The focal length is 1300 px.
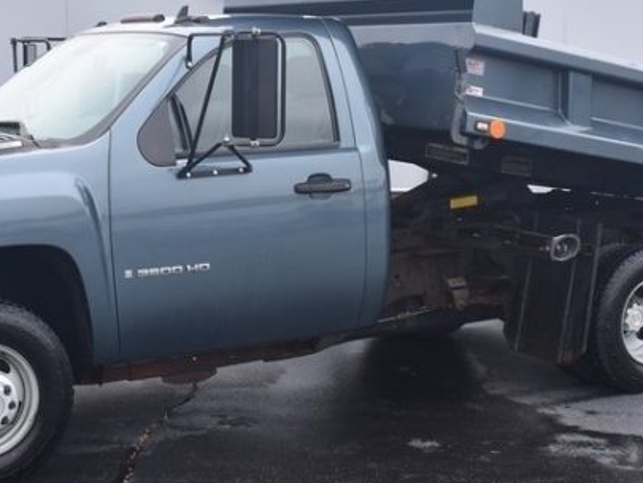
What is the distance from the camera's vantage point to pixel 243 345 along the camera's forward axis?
21.1ft

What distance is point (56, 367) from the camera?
18.7 ft

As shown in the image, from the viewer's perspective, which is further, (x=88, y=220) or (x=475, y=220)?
(x=475, y=220)

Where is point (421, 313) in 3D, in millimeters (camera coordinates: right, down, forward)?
(565, 408, 7414)

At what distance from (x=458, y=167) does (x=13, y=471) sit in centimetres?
305

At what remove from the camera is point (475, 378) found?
811 cm

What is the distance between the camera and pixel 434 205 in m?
7.65

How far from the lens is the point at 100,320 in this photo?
5.84 metres

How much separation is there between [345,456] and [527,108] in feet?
6.62

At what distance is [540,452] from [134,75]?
108 inches

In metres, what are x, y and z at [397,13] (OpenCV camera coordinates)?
(0.42, -1.26, 7.17)

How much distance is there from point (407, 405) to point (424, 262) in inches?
32.3

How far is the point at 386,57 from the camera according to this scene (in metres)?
6.99

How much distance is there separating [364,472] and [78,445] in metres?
1.47

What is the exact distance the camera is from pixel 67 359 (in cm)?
576

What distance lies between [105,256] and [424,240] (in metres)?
2.34

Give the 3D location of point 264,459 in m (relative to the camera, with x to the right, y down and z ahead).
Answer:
(-0.28, 1.06, 6.33)

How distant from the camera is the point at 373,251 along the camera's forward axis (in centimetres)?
659

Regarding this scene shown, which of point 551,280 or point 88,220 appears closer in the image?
point 88,220

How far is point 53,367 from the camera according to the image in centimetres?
570

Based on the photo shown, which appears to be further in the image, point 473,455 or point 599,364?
point 599,364
